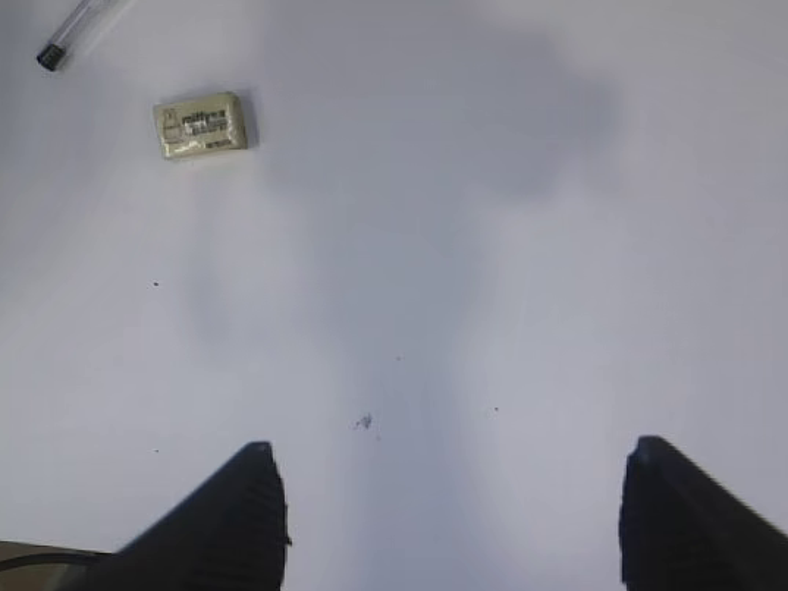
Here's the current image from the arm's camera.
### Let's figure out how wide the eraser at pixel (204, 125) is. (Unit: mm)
22

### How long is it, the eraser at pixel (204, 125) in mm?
35

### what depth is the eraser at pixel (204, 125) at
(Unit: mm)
287

